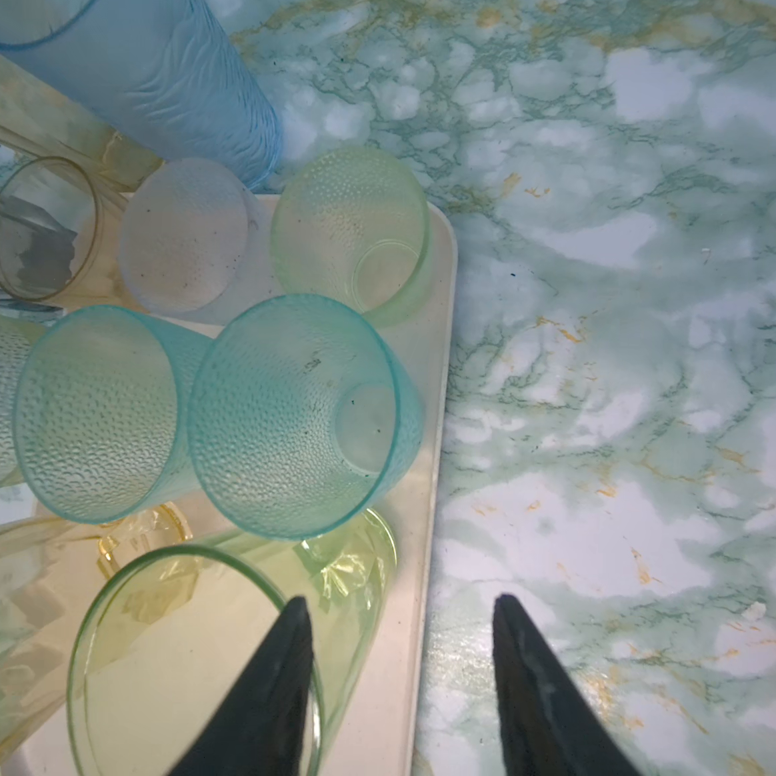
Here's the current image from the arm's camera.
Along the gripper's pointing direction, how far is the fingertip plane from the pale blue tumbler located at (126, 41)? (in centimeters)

15.3 centimeters

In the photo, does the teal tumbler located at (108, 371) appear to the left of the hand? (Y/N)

Y

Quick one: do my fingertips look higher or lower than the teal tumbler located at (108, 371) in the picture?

lower

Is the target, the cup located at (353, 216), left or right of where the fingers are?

left

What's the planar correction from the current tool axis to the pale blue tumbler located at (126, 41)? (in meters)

left by 0.107 meters / up by 0.115 meters

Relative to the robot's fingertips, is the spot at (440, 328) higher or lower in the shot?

higher

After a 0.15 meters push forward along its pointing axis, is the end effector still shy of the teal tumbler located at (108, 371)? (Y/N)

N

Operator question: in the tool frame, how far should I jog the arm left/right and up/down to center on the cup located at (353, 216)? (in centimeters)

left by 1.8 centimeters / up by 5.3 centimeters

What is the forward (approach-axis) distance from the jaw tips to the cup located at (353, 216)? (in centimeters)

14.1 centimeters

